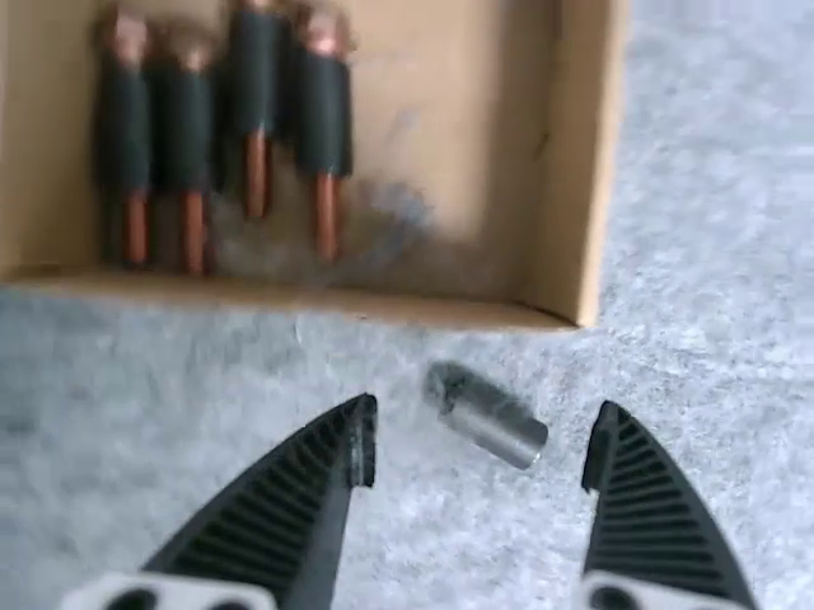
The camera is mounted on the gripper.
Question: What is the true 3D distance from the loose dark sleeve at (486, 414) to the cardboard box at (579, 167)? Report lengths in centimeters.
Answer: 8.3 cm.

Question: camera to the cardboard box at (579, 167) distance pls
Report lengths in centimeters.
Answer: 16.5 cm.

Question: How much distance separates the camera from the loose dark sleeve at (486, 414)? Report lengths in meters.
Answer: 0.188 m.

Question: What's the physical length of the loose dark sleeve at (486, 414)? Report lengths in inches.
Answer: 1.8 in.

